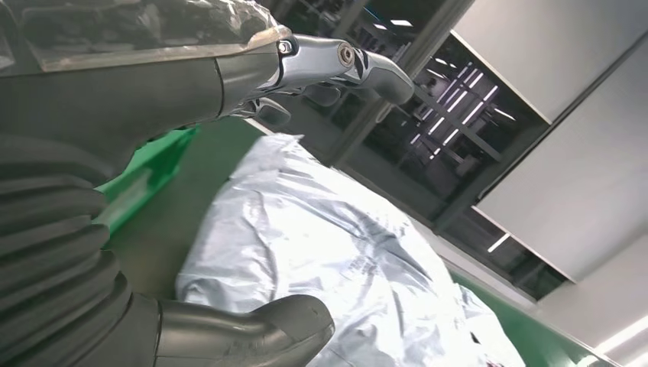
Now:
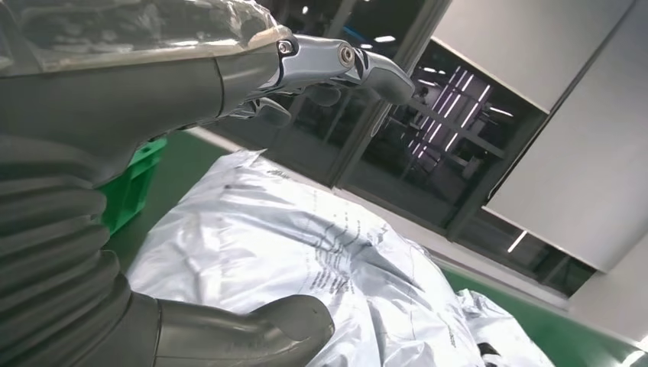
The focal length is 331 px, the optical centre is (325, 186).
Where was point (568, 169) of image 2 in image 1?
[558, 180]
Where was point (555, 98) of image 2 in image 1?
[560, 109]
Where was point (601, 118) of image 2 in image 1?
[598, 135]
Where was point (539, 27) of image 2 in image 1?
[556, 36]
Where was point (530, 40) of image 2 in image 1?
[546, 48]
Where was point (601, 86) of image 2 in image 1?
[605, 105]
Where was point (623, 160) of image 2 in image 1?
[612, 179]
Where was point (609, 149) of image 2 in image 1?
[600, 167]
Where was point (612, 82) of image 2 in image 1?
[616, 103]
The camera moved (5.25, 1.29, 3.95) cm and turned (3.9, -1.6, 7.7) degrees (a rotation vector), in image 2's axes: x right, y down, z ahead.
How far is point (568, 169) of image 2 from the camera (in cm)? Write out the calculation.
Match in image 1: (558, 180)
Lens distortion: small
Without the rotation = (558, 180) rotated by (-3.9, 1.6, -7.7) degrees = (570, 170)
Parallax in x = 570 - 568 = 2 px, too small to triangulate
Depth by eye ~ 287.0 cm
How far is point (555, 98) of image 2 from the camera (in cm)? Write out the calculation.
Match in image 1: (560, 109)
Lens distortion: small
Without the rotation = (560, 109) rotated by (-3.9, 1.6, -7.7) degrees = (559, 100)
Parallax in x = 559 - 555 = 4 px, too small to triangulate
Depth by eye ~ 269.8 cm
